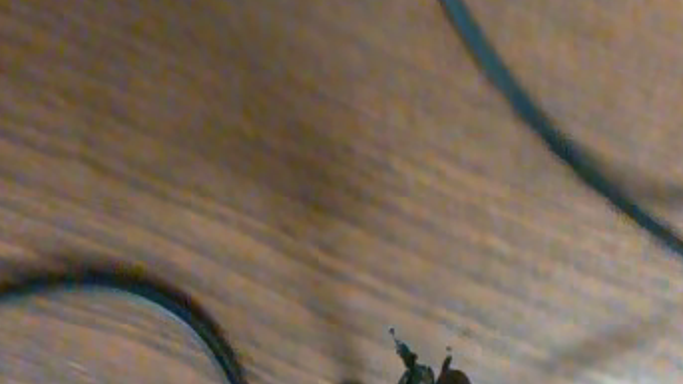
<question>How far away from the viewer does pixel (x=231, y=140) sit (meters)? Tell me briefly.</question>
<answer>The distance from the camera to pixel (x=231, y=140) is 0.121 meters.</answer>
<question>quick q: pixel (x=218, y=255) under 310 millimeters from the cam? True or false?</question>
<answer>true</answer>
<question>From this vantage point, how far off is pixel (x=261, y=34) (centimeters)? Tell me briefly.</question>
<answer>Pixel (x=261, y=34) appears at a camera distance of 11.9 centimeters.</answer>
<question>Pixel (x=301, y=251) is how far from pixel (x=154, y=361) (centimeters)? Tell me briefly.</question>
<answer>The distance separating pixel (x=154, y=361) and pixel (x=301, y=251) is roughly 3.4 centimeters.</answer>
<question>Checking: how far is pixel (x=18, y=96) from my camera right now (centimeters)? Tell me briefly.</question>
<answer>From the viewpoint of this photo, pixel (x=18, y=96) is 12.2 centimeters away.</answer>
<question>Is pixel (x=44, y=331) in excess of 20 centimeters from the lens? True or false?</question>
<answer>false</answer>
